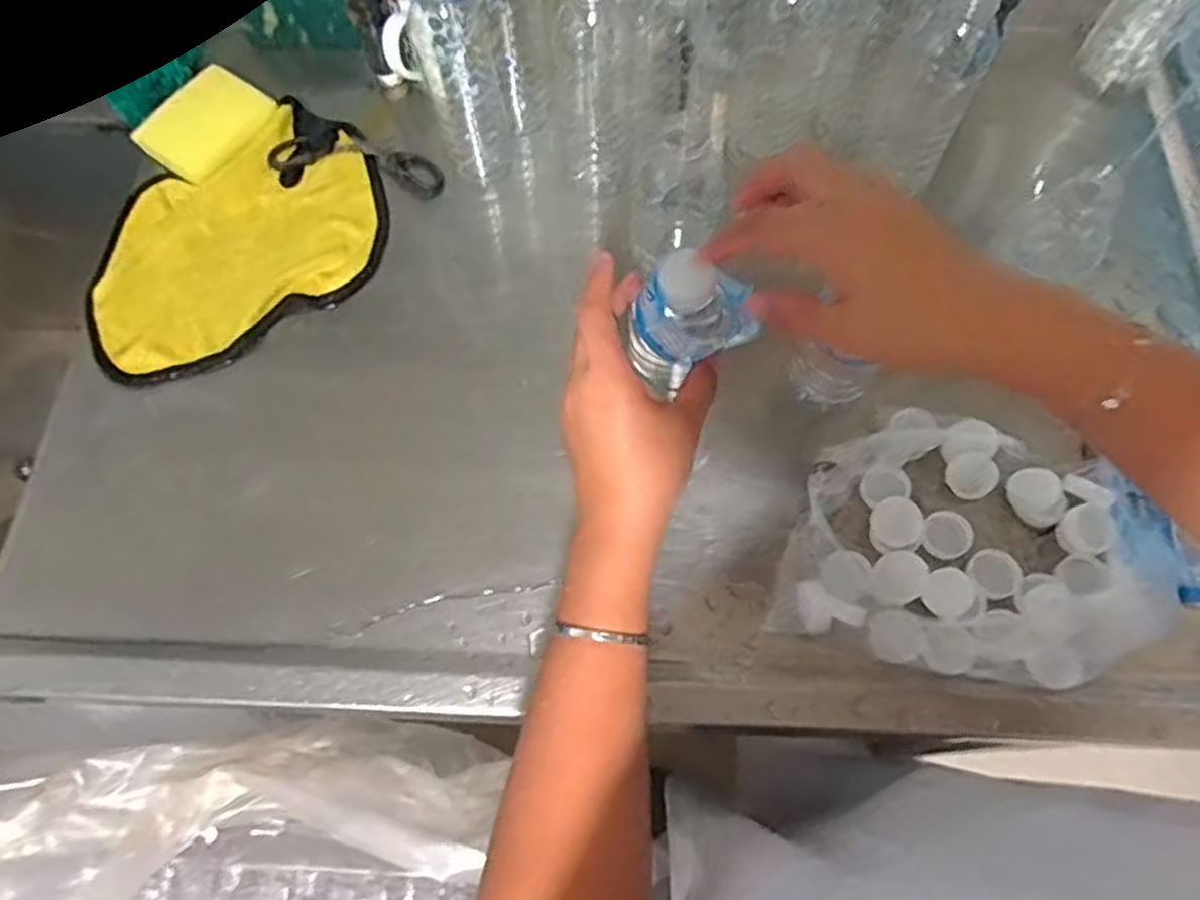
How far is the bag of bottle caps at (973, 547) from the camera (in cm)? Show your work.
Edge pixels: (800, 516), (1181, 609)
True size ≈ 25.2 cm
Size in pixels = √((1181 − 800)² + (609 − 516)²) = 392 px
Focal length ≈ 770 px
Depth = focal length × true size ÷ size in pixels = 770 × 25.2 ÷ 392 = 49.5 cm
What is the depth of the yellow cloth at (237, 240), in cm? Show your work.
Edge pixels: (88, 329), (379, 169)
True size ≈ 26.7 cm
Size in pixels = √((379 − 88)² + (329 − 169)²) = 332 px
Depth = focal length × true size ÷ size in pixels = 770 × 26.7 ÷ 332 = 61.9 cm
